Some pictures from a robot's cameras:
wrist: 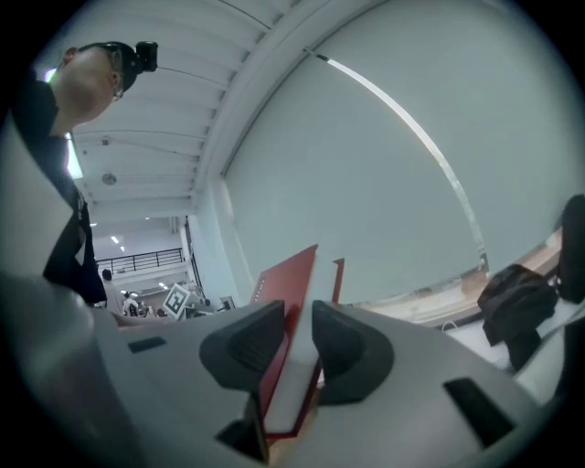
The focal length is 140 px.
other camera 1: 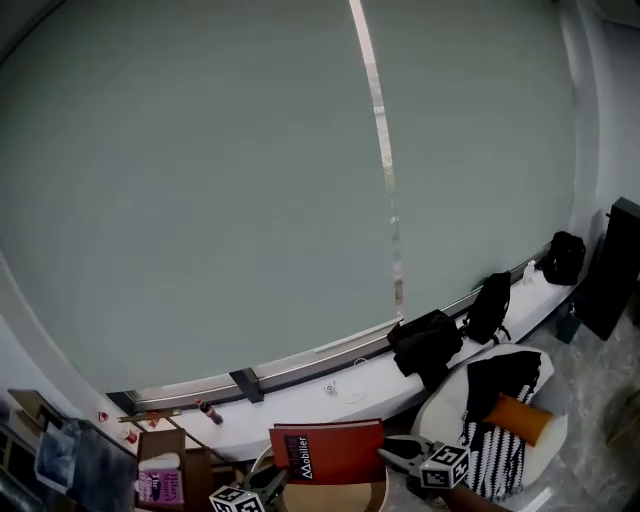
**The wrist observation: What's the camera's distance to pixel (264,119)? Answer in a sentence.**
The range from the camera to pixel (264,119) is 105.2 cm.

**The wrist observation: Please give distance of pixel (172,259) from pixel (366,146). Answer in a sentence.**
A straight line from pixel (172,259) to pixel (366,146) would be 692.1 cm long.

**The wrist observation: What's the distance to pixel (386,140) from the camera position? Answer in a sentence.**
The camera's distance to pixel (386,140) comes out to 51.7 cm.

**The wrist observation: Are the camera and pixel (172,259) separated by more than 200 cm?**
yes

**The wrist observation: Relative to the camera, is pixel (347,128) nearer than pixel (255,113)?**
yes

